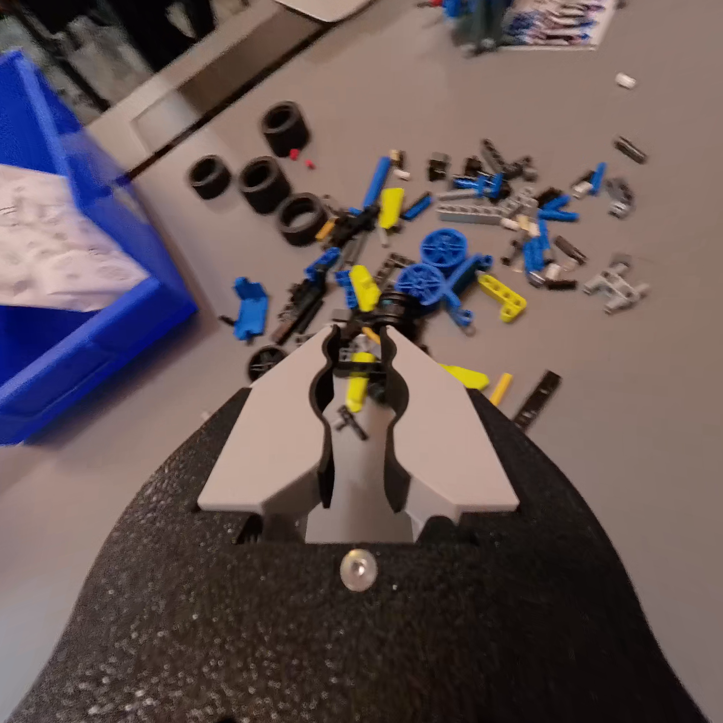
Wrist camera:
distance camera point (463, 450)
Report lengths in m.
0.076 metres

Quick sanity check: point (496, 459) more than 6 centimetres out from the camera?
yes

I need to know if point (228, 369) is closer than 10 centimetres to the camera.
no

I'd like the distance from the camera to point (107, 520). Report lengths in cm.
20.8 centimetres

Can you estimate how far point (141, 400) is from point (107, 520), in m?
0.084 metres

